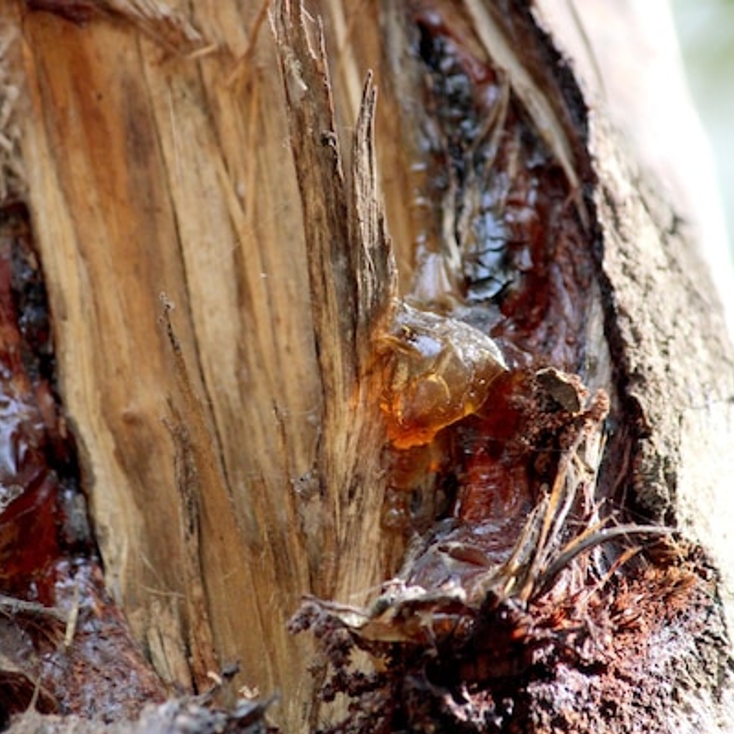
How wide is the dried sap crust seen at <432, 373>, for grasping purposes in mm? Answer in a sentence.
To fit around the dried sap crust seen at <432, 373>, the fingers should spread 17 mm.
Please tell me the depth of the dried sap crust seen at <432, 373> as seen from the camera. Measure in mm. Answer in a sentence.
The camera depth at the dried sap crust seen at <432, 373> is 291 mm.
